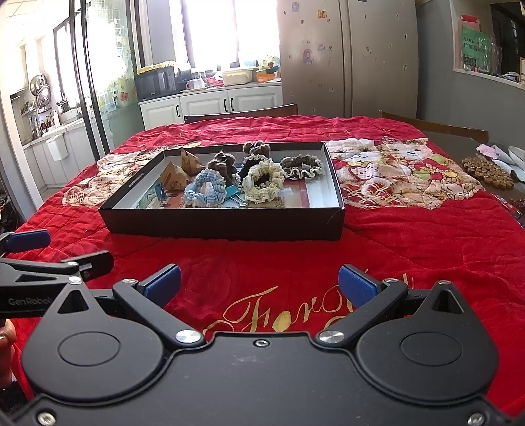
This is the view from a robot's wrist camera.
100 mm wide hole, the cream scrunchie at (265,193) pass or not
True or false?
true
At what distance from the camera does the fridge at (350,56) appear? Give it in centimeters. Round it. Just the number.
122
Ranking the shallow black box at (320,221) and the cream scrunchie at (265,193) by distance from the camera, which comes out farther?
cream scrunchie
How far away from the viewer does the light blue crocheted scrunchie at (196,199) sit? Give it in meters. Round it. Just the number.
0.32
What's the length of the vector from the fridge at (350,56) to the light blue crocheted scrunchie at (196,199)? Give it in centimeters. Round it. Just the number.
142
